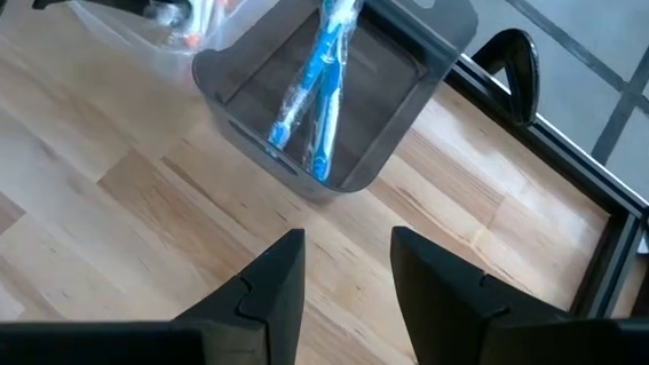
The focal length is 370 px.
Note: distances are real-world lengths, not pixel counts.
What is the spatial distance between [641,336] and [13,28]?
39.9cm

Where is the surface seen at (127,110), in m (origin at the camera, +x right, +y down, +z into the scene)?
(-0.156, -0.057, 0.289)

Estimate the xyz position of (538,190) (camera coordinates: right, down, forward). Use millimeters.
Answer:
(201, 8, 351)

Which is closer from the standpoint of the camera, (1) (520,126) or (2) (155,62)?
(2) (155,62)

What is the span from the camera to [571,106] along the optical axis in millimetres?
1443

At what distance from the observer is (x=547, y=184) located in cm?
35.4

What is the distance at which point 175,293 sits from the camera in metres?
0.264

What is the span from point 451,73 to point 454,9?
64mm

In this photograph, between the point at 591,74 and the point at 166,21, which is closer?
the point at 166,21

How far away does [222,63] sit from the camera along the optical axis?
264 millimetres

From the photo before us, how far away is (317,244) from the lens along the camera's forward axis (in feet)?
0.969

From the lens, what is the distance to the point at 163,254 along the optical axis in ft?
0.883

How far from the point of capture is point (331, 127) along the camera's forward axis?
0.286m

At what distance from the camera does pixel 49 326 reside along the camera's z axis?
35mm

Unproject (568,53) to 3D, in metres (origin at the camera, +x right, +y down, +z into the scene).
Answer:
(0.999, -0.531, 1.517)

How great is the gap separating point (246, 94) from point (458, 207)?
0.209 meters

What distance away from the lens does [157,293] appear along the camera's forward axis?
0.859 ft

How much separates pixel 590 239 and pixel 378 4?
11.57 inches

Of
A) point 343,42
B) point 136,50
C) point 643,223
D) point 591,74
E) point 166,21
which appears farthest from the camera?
point 591,74

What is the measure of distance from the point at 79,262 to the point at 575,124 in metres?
1.651

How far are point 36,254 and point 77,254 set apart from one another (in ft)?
0.085

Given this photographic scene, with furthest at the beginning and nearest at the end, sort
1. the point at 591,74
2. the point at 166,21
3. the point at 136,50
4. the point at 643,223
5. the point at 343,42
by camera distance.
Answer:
the point at 591,74 → the point at 643,223 → the point at 343,42 → the point at 136,50 → the point at 166,21

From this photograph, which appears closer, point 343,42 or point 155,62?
point 155,62
